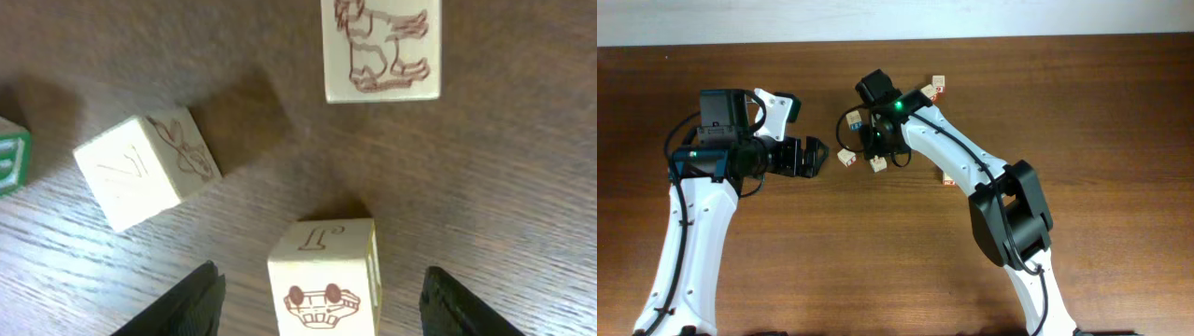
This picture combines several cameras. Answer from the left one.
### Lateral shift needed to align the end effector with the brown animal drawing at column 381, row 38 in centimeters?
Right 1.6 cm.

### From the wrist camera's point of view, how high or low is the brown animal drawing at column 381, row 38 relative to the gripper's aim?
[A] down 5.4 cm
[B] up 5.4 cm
B

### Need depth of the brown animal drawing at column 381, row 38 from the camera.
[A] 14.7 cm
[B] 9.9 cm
B

